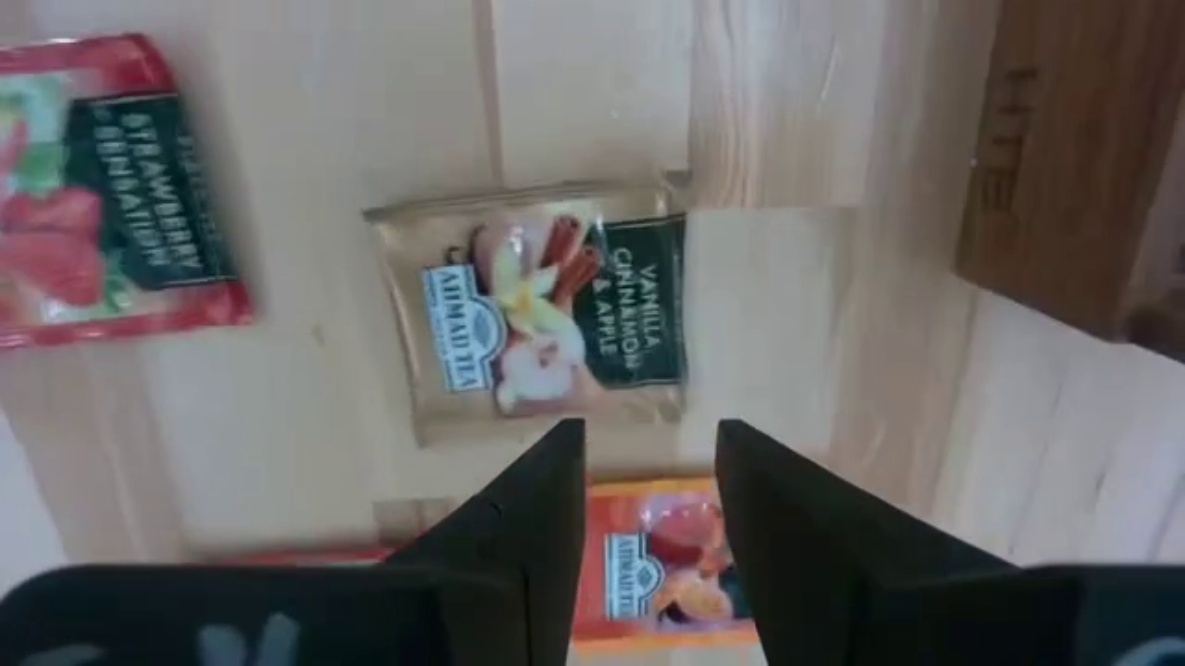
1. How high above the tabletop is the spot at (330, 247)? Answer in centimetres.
0.0 centimetres.
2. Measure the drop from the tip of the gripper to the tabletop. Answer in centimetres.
5.2 centimetres.
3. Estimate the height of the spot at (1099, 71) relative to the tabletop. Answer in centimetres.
3.2 centimetres.
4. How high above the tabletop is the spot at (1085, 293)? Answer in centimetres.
4.1 centimetres.
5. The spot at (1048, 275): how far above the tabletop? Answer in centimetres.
3.1 centimetres.
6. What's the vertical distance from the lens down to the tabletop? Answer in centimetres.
14.8 centimetres.
